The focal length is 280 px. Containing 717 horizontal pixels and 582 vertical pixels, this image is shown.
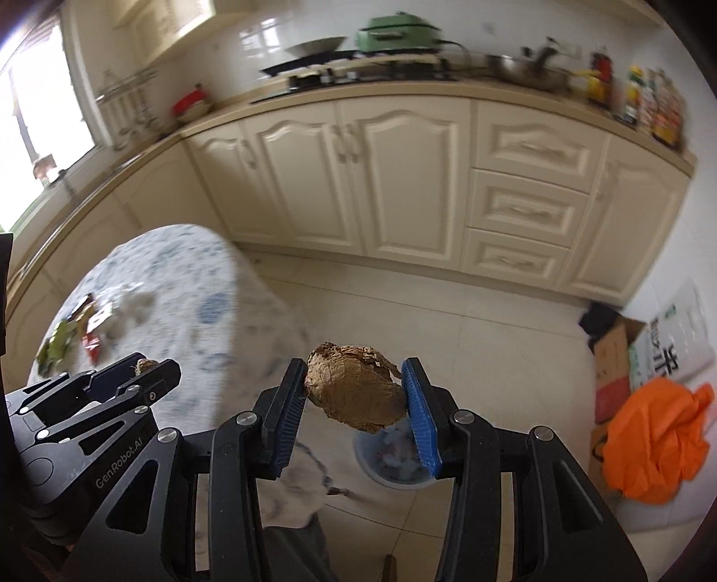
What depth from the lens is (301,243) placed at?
1.29 meters

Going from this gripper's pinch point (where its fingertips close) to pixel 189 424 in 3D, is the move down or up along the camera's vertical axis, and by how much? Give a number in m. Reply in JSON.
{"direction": "down", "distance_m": 0.067}

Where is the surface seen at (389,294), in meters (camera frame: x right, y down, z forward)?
(0.155, 0.002, 1.146)

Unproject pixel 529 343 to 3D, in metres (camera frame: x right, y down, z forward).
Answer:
(0.672, 0.188, 0.881)

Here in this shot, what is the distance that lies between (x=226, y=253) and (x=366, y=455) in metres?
0.54

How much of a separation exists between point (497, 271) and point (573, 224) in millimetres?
367

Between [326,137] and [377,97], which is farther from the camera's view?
[326,137]

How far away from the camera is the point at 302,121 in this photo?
2.583ft

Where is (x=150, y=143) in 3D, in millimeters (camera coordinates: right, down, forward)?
(-1271, -953, 1201)

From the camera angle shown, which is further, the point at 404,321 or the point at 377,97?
the point at 404,321

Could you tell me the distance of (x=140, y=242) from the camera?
40.4 centimetres

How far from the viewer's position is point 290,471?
0.918 ft

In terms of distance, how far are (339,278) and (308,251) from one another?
23.3 centimetres

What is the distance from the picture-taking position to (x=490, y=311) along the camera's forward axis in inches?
39.64

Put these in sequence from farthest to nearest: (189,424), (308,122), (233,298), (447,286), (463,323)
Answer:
1. (447,286)
2. (463,323)
3. (308,122)
4. (233,298)
5. (189,424)

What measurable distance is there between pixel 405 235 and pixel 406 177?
0.25 meters

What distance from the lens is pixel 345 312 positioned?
112.6 cm

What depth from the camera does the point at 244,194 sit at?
3.801 feet

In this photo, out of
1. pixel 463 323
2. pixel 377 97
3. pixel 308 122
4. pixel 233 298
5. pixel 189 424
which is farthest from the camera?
pixel 463 323

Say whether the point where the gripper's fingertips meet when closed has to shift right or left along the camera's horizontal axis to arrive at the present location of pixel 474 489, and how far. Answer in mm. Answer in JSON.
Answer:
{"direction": "right", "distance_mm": 27}

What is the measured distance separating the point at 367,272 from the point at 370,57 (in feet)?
2.92

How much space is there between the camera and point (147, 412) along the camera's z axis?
0.09 metres

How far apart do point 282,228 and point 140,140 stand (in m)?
1.17

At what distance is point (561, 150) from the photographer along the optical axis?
1.745 feet

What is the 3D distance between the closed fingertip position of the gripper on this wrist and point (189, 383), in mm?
161

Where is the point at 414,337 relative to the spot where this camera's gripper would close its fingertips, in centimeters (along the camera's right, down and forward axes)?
(22.8, 12.4, 87.0)

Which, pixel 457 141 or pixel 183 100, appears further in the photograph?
pixel 183 100
